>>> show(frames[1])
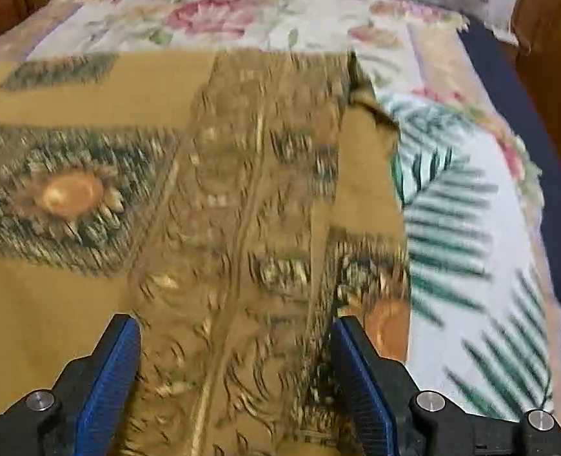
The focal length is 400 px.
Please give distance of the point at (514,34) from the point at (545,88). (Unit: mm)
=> 464 millimeters
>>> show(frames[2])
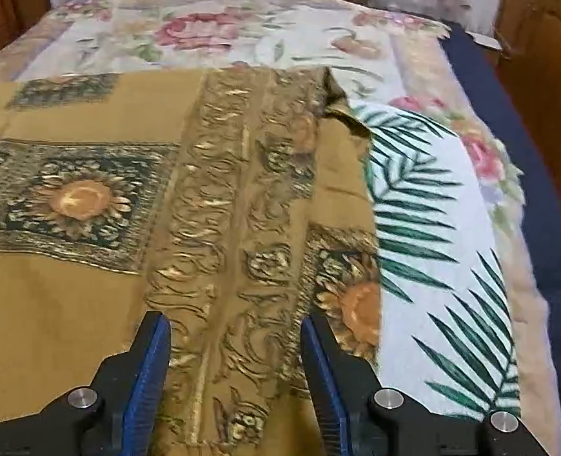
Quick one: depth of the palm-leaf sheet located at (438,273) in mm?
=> 231 millimeters
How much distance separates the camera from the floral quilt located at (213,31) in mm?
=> 1083 millimeters
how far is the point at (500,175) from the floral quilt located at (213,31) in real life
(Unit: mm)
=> 865 millimeters
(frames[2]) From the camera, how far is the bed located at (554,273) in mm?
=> 602 millimeters
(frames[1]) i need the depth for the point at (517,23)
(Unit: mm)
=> 1614 millimeters
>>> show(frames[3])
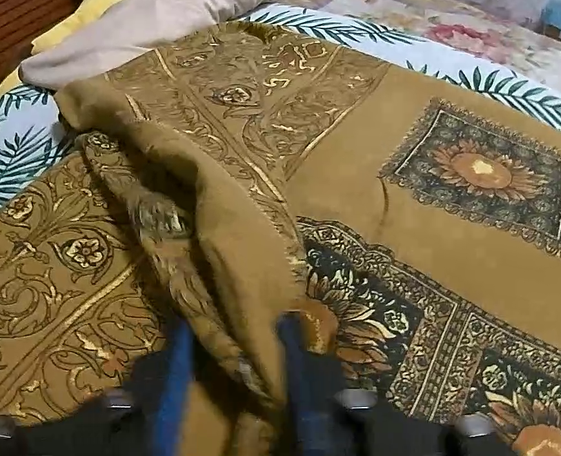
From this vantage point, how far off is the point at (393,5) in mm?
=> 1135 millimeters
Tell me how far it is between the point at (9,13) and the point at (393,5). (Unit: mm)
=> 1091 millimeters
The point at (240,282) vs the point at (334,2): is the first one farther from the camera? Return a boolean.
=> false
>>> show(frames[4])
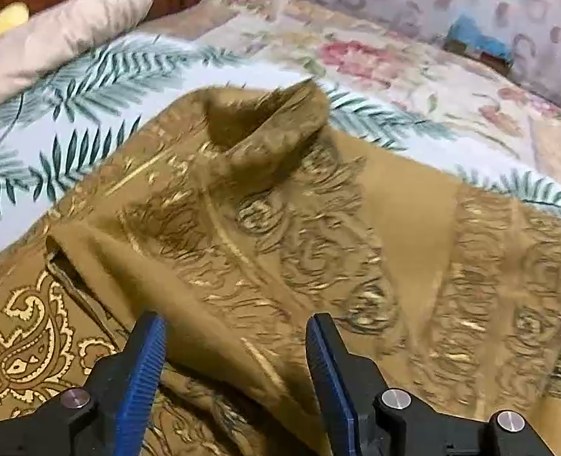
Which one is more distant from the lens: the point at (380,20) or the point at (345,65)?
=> the point at (380,20)
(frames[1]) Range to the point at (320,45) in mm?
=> 943 millimeters
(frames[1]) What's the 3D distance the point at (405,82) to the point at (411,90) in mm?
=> 31 millimeters
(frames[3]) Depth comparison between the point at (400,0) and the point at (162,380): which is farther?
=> the point at (400,0)
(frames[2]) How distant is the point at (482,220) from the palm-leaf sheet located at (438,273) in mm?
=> 64 millimeters
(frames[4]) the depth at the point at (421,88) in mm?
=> 1118 millimeters
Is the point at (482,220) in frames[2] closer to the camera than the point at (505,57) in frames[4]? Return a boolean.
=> true
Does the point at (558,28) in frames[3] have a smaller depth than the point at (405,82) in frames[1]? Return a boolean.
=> false
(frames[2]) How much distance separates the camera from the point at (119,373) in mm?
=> 89 millimeters
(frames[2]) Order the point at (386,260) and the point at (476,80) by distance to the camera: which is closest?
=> the point at (386,260)
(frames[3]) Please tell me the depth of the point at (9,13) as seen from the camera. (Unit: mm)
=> 556 millimeters
